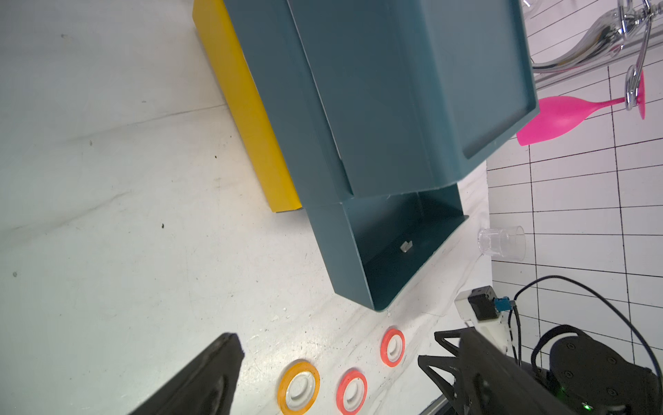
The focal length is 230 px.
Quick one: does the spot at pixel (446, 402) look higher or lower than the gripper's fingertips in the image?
In the image, the spot at pixel (446, 402) appears lower than the gripper's fingertips.
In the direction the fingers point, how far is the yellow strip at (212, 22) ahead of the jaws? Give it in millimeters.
Approx. 185 mm.
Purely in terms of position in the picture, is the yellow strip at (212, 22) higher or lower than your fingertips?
In the picture, the yellow strip at (212, 22) appears higher than the fingertips.
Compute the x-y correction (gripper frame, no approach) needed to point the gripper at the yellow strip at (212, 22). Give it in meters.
To center the yellow strip at (212, 22) on the tool axis, the gripper moves 0.110 m to the left and 0.131 m up.
